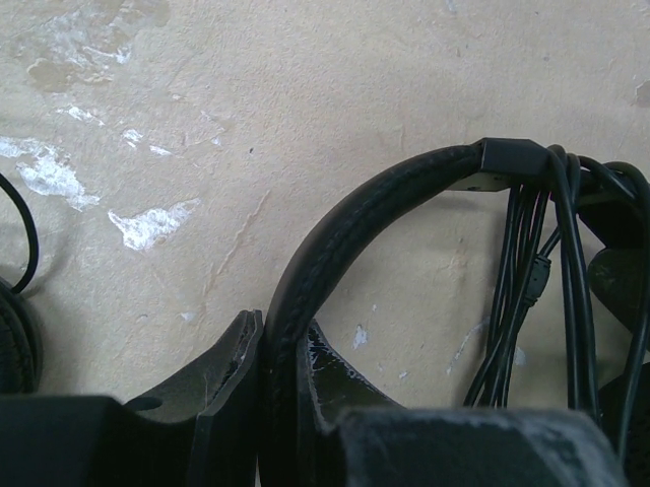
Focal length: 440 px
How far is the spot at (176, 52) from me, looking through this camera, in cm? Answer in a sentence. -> From where the picture was taken, the spot at (176, 52) is about 16.0 cm away.
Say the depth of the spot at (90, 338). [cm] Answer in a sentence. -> Looking through the camera, the spot at (90, 338) is about 14.1 cm away.
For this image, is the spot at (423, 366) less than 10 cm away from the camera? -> No.
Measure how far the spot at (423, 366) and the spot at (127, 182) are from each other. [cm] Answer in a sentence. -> The spot at (423, 366) and the spot at (127, 182) sit about 13.1 cm from each other.
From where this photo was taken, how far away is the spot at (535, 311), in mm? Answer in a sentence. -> The depth of the spot at (535, 311) is 190 mm.
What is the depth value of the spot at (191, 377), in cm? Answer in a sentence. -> Relative to the camera, the spot at (191, 377) sits at a depth of 8.6 cm.
